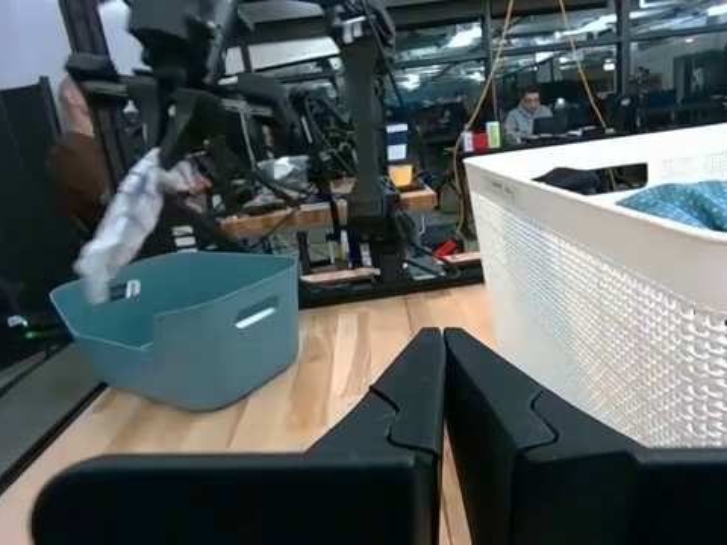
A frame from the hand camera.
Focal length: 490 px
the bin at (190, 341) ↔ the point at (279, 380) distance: 11.6 cm
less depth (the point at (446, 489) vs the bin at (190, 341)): the point at (446, 489)
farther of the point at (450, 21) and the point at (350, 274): the point at (450, 21)
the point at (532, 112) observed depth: 376.1 cm
